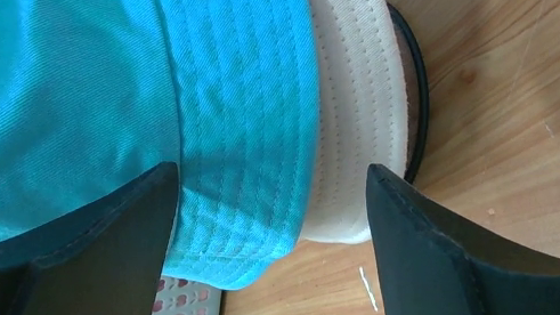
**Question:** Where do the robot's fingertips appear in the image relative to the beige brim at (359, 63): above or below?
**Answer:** In the image, the robot's fingertips are below the beige brim at (359, 63).

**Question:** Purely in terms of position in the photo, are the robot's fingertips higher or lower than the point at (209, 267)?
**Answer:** In the photo, the robot's fingertips appear higher than the point at (209, 267).

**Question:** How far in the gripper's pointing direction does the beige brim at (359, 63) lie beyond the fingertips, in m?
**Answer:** Around 0.029m forward.

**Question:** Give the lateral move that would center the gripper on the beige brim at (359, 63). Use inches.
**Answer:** Roughly 1.2in to the right.

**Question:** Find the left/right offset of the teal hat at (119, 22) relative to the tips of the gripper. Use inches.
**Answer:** Around 1.9in to the left.

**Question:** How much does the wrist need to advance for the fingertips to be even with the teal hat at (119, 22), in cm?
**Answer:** Approx. 3.2cm.

